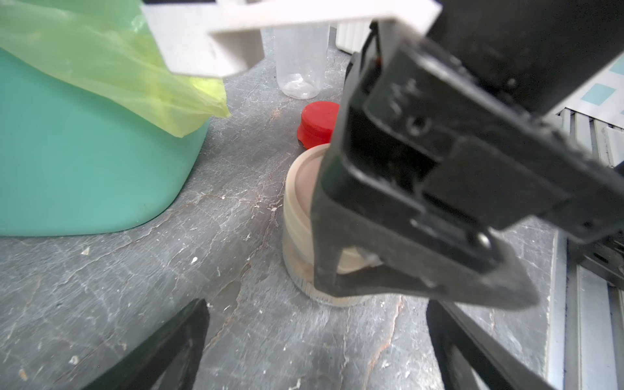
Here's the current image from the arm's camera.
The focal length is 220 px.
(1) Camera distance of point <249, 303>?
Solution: About 147 mm.
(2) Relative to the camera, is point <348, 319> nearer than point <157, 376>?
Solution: No
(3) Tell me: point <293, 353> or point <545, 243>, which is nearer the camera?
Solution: Point <293, 353> is closer.
